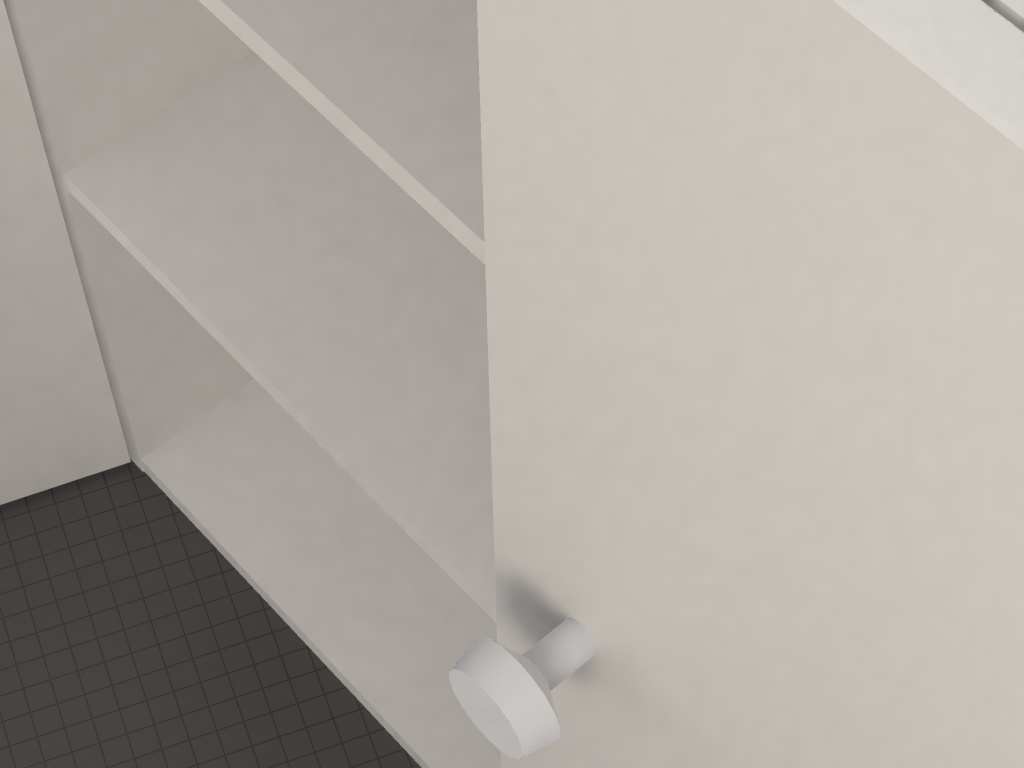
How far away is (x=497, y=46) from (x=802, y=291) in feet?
0.23

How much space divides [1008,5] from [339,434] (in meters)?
0.36

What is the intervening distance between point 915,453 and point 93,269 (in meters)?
0.42

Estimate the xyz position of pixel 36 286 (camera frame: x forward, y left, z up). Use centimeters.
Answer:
(73.4, 14.3, 2.9)

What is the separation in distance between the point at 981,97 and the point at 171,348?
523mm

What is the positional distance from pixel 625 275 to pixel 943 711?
3.56 inches

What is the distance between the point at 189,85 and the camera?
2.315 feet

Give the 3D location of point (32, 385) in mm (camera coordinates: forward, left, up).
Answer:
(774, 152, 0)

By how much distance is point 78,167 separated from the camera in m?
0.69

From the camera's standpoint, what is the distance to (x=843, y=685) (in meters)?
0.43

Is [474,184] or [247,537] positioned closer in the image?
[474,184]

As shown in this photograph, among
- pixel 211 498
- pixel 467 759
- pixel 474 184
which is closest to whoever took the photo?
pixel 474 184

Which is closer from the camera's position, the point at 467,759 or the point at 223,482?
the point at 467,759

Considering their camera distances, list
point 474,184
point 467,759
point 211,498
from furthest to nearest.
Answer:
1. point 211,498
2. point 467,759
3. point 474,184

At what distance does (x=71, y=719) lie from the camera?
0.78 meters

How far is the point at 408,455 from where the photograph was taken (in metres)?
0.64

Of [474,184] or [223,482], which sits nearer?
[474,184]

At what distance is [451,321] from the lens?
664 millimetres

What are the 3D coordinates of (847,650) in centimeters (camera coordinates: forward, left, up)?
(42.3, -5.8, -4.6)

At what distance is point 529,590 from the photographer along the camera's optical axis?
538 millimetres

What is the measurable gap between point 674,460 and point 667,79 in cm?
9.8

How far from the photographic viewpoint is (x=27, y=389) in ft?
2.54

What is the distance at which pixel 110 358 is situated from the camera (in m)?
0.77
